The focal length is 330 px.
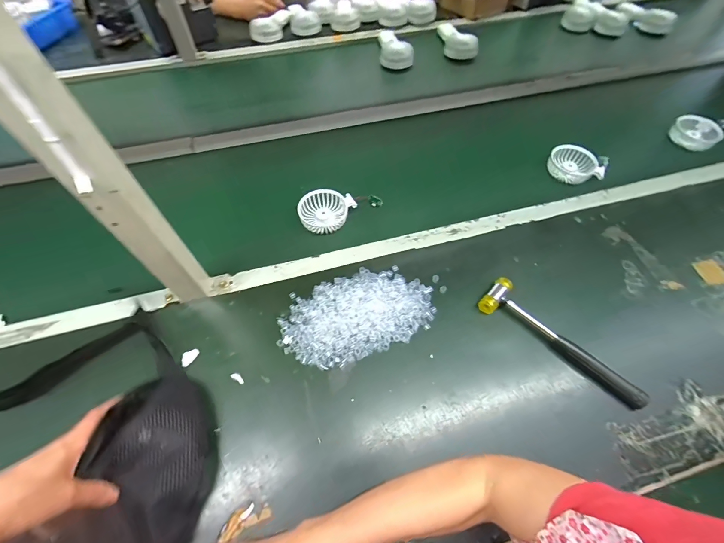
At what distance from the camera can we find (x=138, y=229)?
0.378m

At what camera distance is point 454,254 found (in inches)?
21.99

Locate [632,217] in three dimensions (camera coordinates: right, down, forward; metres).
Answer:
(0.606, -0.122, 0.745)

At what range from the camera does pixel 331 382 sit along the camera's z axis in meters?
0.459

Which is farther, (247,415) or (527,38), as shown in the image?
(527,38)

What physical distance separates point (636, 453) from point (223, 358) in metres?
0.553

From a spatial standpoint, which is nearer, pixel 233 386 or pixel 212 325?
pixel 233 386

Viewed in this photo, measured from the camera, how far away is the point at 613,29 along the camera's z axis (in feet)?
3.596

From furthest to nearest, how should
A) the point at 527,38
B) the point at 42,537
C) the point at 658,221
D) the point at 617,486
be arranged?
1. the point at 527,38
2. the point at 658,221
3. the point at 617,486
4. the point at 42,537

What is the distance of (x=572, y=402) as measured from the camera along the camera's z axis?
1.476 ft

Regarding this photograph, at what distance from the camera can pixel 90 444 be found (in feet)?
1.112

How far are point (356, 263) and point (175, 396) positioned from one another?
1.010 feet

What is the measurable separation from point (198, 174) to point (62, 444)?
2.077ft

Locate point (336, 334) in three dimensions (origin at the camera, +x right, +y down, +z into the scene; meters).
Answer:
(-0.036, 0.090, 0.475)

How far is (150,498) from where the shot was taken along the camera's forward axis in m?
0.352

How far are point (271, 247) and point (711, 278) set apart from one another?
95.6cm

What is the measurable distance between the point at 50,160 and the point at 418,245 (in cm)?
46.9

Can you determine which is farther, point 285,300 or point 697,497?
point 697,497

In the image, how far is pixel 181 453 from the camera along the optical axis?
1.267 feet

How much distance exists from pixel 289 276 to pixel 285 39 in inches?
32.01

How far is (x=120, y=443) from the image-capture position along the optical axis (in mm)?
360

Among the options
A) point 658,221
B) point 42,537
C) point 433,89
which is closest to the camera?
point 42,537

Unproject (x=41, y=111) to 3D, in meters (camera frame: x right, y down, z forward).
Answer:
(-0.251, -0.126, 0.261)
